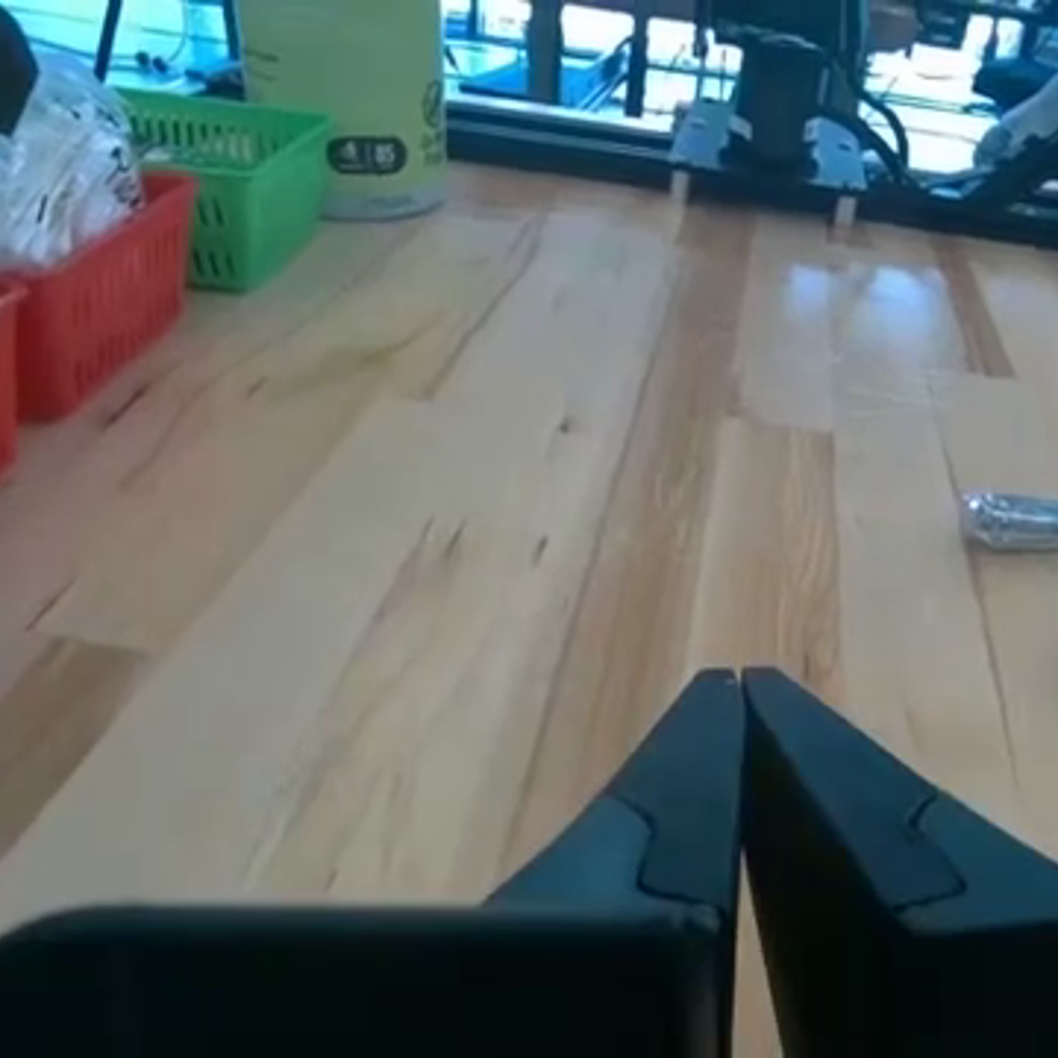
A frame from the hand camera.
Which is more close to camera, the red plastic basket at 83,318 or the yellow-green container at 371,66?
the red plastic basket
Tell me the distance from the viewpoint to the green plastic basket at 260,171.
0.395 meters
